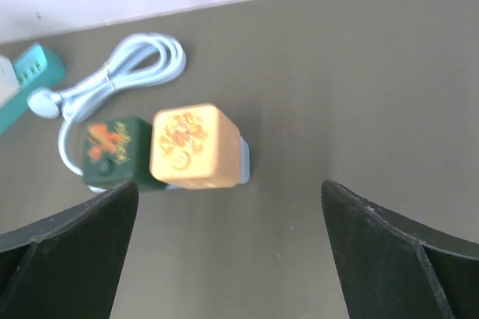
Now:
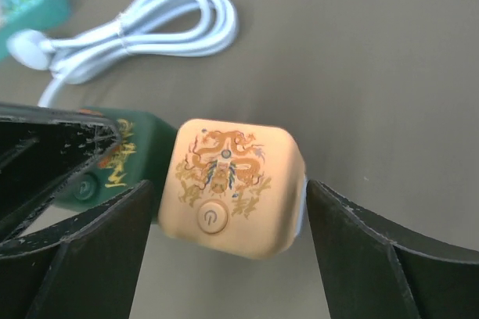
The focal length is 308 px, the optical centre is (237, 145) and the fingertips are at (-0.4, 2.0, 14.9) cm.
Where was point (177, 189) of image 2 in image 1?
[160, 151]
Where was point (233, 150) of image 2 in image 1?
[187, 123]
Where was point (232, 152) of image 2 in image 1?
[186, 124]
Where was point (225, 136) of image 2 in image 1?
[181, 117]
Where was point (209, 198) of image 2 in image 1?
[178, 151]
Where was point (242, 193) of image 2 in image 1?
[195, 143]
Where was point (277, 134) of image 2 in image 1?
[209, 108]
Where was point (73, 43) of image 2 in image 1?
[75, 92]
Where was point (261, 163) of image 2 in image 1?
[202, 125]
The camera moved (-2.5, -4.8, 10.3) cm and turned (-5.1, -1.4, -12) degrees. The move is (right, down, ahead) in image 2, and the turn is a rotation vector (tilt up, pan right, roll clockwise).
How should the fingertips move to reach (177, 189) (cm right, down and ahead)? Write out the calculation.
In image 1: (160, 151)
Lens distortion: small
Corrected for the turn = (160, 151) rotated by (5.1, 1.4, 12) degrees = (171, 108)
Shift in y = 108 - 189 = -81 px
Pixels from centre = 108 - 145 = -37 px
Depth = (focal length × move down - pixels from centre × move ahead) / shift = (308 × (-4.8) - (-37) × 10.3) / (-81) = (-1478.4 - (-381.1)) / (-81) = -1097.3 / (-81) = 13.5 cm
Right of the camera = (x - centre x) × depth / focal length = (177 - 237) × 13.5 / 308 = -2.6 cm
Down from the camera = (y - centre y) × depth / focal length = (189 - 145) × 13.5 / 308 = 1.9 cm
Offset = (right, down, depth) - fingertips = (-2.6, 1.9, 13.5) - (-0.4, 2.0, 14.9) = (-2.2, -0.1, -1.4) cm
Between the fingers? maybe
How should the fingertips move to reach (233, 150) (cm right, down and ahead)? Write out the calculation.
In image 1: (187, 123)
Lens distortion: small
Corrected for the turn = (187, 123) rotated by (5.1, 1.4, 12) degrees = (203, 86)
Shift in y = 86 - 150 = -64 px
Pixels from centre = 86 - 145 = -59 px
Depth = (focal length × move down - pixels from centre × move ahead) / shift = (308 × (-4.8) - (-59) × 10.3) / (-64) = (-1478.4 - (-607.7)) / (-64) = -870.7 / (-64) = 13.6 cm
Right of the camera = (x - centre x) × depth / focal length = (233 - 237) × 13.6 / 308 = -0.2 cm
Down from the camera = (y - centre y) × depth / focal length = (150 - 145) × 13.6 / 308 = 0.2 cm
Offset = (right, down, depth) - fingertips = (-0.2, 0.2, 13.6) - (-0.4, 2.0, 14.9) = (0.2, -1.8, -1.3) cm
Between the fingers? no
